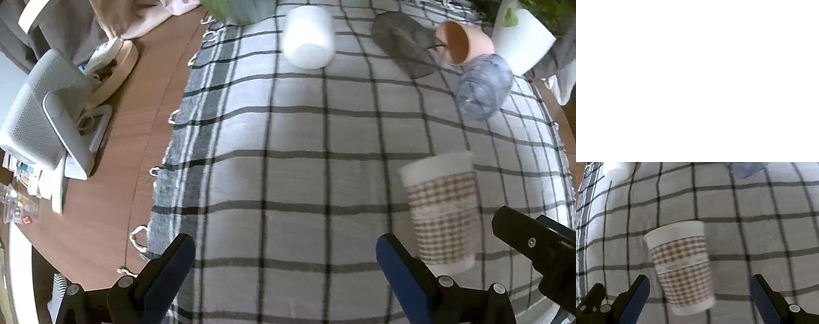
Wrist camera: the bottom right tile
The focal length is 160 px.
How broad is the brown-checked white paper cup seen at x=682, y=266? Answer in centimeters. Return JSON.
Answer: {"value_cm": 5.9}
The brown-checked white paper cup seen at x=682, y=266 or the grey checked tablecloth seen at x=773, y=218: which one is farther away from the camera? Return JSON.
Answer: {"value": "grey checked tablecloth"}
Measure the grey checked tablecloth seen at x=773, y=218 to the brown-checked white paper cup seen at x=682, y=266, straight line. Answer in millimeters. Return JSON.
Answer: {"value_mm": 139}
